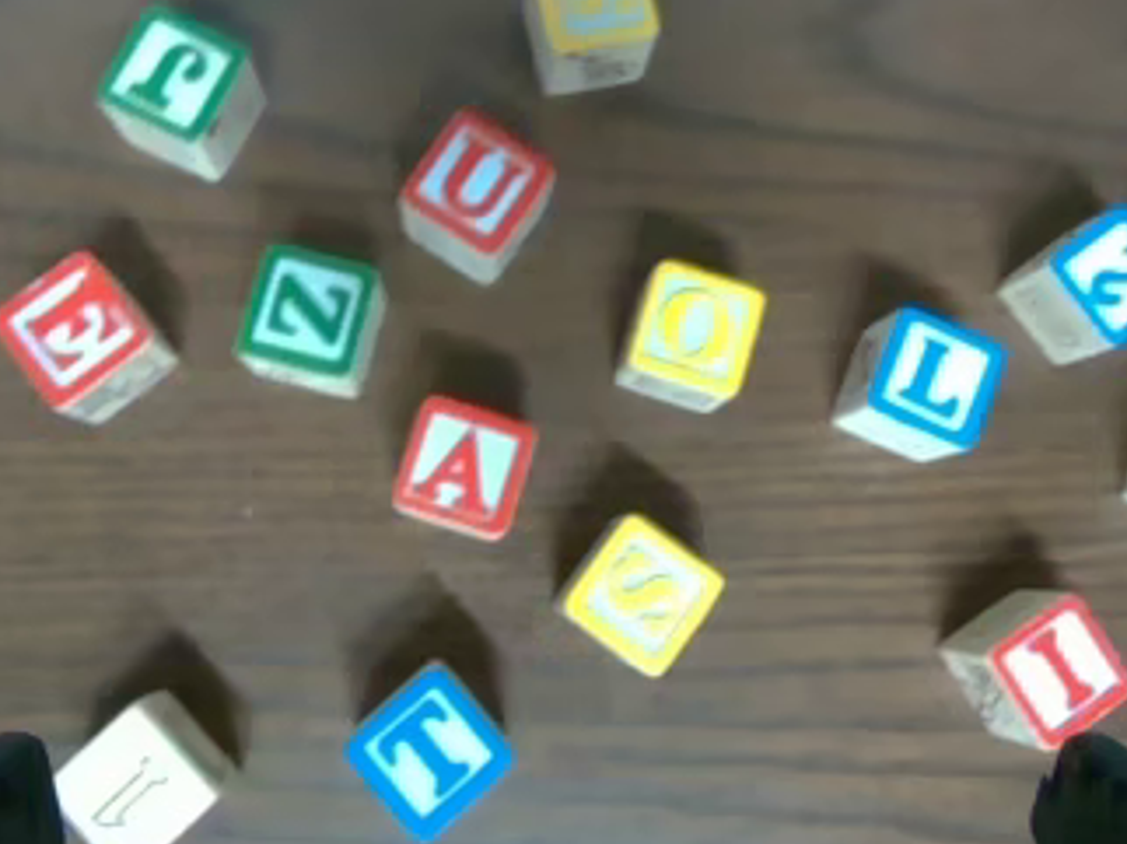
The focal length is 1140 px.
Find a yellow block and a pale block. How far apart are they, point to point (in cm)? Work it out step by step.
Yellow block: pixel (645, 590), depth ≈ 28.2 cm
Pale block: pixel (148, 772), depth ≈ 26.6 cm
Difference across the image ≈ 12.5 cm
Depth difference = 28.2 - 26.6 = 1.6 cm
Straight-line distance = √(difference across the image² + depth difference²) = √(12.5² + 1.6²) = 12.6 cm
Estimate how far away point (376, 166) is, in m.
0.325
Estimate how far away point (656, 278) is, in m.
0.295
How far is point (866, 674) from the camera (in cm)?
31.4
